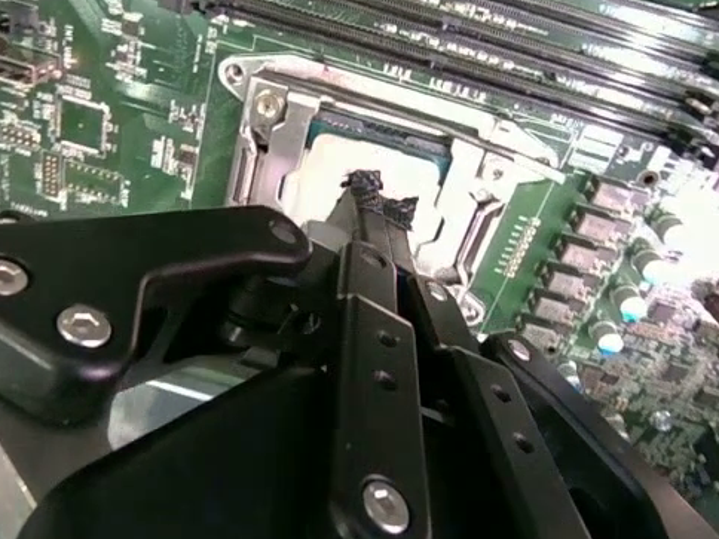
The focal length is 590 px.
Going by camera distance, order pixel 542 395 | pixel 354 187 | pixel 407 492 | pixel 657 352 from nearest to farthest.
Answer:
pixel 407 492 → pixel 542 395 → pixel 354 187 → pixel 657 352

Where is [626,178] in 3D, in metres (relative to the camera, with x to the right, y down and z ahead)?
(0.079, -0.027, 0.179)

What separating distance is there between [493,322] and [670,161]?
7.3 cm

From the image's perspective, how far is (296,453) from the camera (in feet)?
0.242

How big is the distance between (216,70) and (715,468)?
0.707 ft

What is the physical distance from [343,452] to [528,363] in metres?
0.063

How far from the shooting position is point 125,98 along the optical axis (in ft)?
0.576

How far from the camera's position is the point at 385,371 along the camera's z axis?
8.5 centimetres

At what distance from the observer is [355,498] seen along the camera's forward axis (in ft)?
0.203

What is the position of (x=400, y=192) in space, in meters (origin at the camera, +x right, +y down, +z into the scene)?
(0.012, -0.023, 0.177)

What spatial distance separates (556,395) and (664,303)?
108 mm

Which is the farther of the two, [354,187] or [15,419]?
[354,187]

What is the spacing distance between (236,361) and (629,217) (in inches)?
5.26

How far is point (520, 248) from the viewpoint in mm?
192

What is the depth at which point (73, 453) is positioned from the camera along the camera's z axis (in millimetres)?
67

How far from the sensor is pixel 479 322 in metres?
0.206

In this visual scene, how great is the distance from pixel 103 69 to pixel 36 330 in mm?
132

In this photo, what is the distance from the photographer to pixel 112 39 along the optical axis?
167 mm

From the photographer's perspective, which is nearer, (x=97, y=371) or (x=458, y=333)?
(x=97, y=371)

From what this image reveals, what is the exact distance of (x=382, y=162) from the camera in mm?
172

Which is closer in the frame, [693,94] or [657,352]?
[693,94]

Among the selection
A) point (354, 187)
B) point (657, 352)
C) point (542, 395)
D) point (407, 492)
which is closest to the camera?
point (407, 492)

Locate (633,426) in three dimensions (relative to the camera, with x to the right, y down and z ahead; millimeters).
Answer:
(101, 58, 225)
